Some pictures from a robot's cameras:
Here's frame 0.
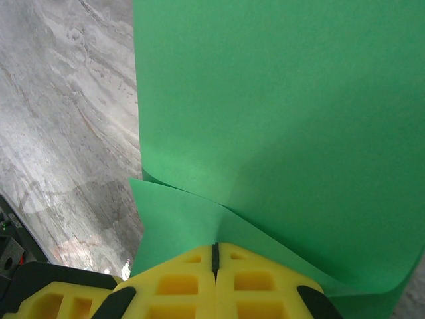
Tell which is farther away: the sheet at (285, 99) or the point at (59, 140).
the point at (59, 140)

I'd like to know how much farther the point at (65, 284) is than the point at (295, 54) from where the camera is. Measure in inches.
2.0 in

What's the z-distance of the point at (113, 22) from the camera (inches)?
4.0 in

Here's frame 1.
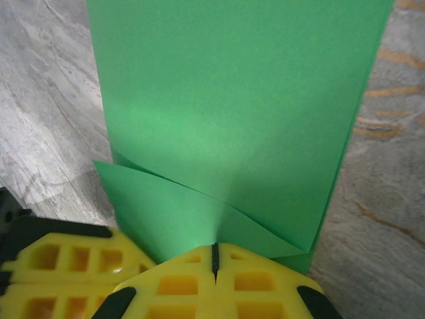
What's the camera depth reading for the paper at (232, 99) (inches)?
2.8 in

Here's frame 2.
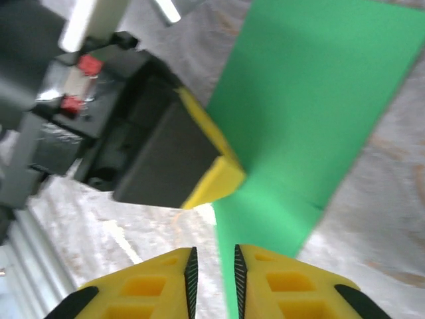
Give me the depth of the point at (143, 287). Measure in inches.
2.8 in

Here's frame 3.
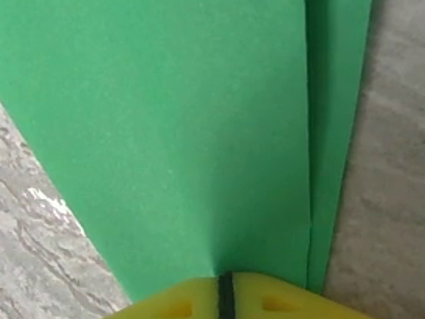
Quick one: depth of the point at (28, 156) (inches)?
4.4 in

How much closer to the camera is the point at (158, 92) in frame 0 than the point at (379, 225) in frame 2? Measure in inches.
1.1 in

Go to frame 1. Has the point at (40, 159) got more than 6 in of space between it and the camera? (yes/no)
yes

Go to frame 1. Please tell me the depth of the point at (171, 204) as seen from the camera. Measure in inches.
4.1 in

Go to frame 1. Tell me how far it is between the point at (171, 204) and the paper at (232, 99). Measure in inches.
2.1 in

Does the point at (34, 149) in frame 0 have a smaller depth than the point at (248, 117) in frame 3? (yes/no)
no

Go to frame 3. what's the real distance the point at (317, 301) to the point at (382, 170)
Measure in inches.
0.8 in

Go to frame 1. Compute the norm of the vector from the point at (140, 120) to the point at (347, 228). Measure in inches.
3.2 in

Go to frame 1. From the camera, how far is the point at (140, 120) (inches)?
4.0 in

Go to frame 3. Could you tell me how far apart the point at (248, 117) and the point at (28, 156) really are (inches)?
2.0 in

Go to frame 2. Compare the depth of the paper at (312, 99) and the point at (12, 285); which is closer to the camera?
the paper at (312, 99)

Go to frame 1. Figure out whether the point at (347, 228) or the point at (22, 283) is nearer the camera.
the point at (347, 228)

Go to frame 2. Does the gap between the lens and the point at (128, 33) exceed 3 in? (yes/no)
yes

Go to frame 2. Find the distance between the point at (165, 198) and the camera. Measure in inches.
5.0 in

